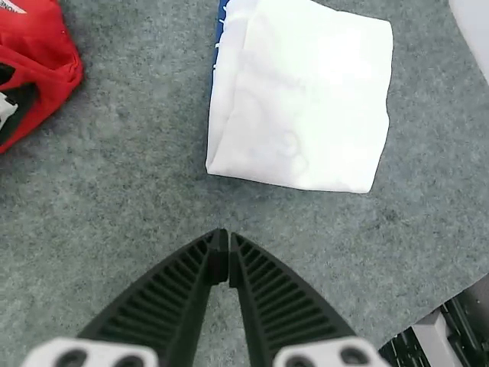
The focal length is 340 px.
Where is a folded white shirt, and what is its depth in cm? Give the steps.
Location: (302, 100)
Endpoints: (211, 87), (386, 101)
Apparent span = √((386 − 211)² + (101 − 87)²) = 176 px
Physical span ≈ 15.0 cm
Depth = focal length × physical span / apparent span = 340 × 15.0 / 176 = 29.0 cm
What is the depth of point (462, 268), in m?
0.342
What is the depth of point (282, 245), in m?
0.311
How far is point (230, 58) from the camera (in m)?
0.279
